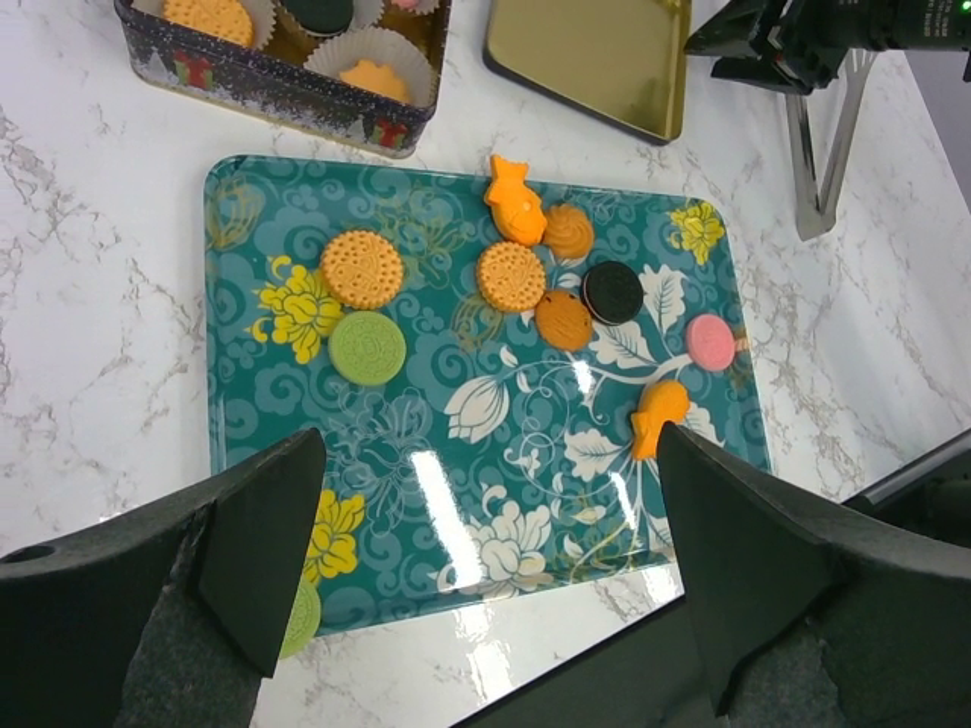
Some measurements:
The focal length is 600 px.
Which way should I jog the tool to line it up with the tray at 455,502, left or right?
Left

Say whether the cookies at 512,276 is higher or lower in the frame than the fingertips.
Higher

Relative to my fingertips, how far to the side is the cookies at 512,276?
0.5 inches to the right

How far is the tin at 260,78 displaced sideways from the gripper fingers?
5.0 inches to the left

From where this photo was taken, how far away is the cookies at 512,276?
15.3 inches

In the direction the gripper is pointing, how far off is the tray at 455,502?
3.3 inches

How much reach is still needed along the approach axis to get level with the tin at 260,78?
9.8 inches

